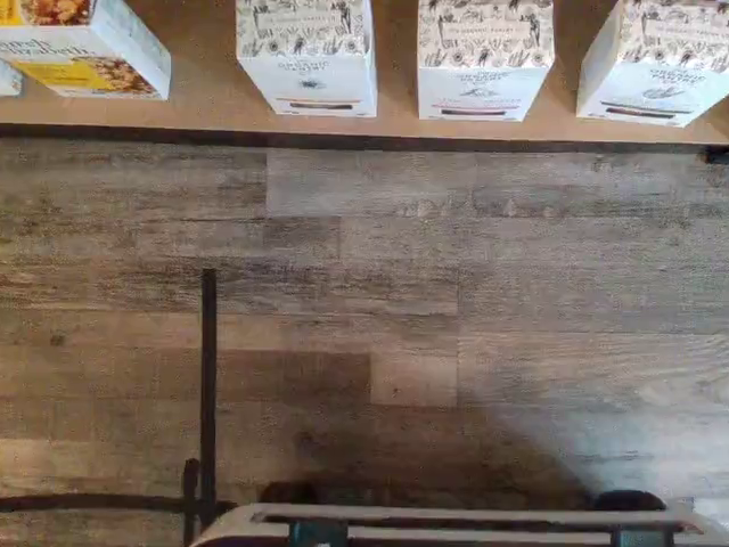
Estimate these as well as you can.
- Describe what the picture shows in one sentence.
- A row of printed boxes stands along a brown surface at the top, above a wood-plank floor with dark strips on the left and part of a pale frame at the bottom edge.
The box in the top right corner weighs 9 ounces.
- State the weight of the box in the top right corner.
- The box in the top right corner weighs 9 ounces.
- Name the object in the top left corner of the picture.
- It is a white and yellow box with food pictured on it.
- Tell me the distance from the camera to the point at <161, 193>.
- 35.1 in.
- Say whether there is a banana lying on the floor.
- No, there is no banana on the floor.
